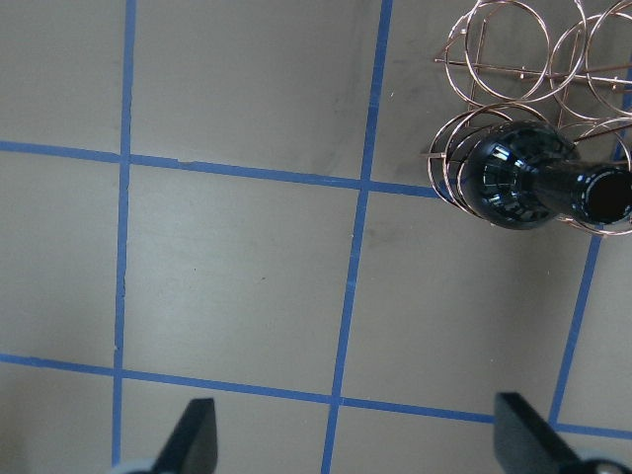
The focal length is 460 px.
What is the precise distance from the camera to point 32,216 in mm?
481

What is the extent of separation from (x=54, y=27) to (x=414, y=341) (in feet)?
1.581

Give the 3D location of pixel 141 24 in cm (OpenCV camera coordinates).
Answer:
(-17.4, -20.3, 43.9)

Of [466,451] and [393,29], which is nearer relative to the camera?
[393,29]

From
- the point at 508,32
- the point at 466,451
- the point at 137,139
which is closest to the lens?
the point at 508,32

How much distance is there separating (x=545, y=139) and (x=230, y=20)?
12.20 inches

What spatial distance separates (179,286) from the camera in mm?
489

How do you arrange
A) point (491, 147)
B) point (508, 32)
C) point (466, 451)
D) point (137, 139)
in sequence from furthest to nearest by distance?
point (466, 451)
point (137, 139)
point (508, 32)
point (491, 147)

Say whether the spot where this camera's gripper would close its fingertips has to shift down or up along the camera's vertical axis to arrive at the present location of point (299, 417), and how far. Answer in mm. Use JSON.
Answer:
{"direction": "down", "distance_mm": 145}

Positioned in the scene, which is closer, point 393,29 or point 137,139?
point 393,29

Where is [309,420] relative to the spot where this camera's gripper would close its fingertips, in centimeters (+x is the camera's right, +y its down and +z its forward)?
(-2.5, 14.9, 35.2)

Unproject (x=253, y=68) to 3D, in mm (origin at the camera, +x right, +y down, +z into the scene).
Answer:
(-67, -161, 442)

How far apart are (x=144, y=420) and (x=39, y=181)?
0.287 metres

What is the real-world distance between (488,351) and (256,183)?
30.2 cm

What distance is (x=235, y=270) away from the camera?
0.482 metres

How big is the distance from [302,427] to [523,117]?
0.402 m

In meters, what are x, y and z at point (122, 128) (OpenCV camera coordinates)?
(-0.201, -0.106, 0.459)

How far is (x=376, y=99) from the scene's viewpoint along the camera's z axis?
17.44 inches

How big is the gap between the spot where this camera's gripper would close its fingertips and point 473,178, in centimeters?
19.1

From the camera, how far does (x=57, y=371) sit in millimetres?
515

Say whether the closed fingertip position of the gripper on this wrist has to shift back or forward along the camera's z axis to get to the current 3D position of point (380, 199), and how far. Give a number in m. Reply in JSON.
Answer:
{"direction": "forward", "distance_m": 0.302}

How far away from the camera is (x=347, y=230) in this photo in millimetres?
469

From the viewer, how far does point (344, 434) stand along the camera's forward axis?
0.513 meters

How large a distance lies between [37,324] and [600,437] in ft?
2.086

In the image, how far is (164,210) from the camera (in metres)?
0.474

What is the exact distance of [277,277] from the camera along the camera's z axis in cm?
48.2

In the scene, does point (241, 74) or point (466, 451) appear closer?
point (241, 74)
